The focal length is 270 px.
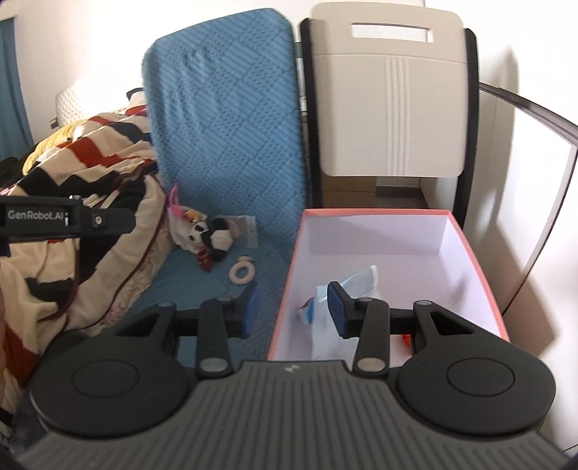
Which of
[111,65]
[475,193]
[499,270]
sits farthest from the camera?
[111,65]

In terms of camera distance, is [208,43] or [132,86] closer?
[208,43]

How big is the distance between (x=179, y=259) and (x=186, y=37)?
52.4cm

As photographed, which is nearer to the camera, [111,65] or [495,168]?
[495,168]

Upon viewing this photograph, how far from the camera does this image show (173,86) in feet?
1.599

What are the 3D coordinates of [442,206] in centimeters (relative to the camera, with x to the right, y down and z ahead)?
(66.2, -6.5, 105.9)

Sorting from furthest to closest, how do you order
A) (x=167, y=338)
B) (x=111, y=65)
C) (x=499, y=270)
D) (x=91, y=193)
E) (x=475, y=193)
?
(x=111, y=65)
(x=475, y=193)
(x=91, y=193)
(x=499, y=270)
(x=167, y=338)

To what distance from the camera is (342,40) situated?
1.290ft

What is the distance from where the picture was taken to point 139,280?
0.534 metres

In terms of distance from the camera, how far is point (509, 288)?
0.430 metres

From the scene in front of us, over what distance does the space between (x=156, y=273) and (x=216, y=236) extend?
17.8cm

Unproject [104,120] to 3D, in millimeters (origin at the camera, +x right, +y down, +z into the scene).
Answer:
(-802, -422, 855)

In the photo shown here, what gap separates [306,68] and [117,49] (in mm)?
1540

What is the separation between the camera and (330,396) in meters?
0.046

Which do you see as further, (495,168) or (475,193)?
(475,193)

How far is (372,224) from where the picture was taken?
1.759 ft

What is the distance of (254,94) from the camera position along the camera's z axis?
469mm

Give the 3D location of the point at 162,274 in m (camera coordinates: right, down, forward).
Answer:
(-0.321, 0.131, 0.582)

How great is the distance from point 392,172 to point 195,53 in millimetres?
474

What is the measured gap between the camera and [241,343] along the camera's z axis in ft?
1.397

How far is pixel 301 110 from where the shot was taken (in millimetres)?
472

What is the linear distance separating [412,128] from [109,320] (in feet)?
2.374

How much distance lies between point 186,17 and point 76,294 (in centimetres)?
142.2
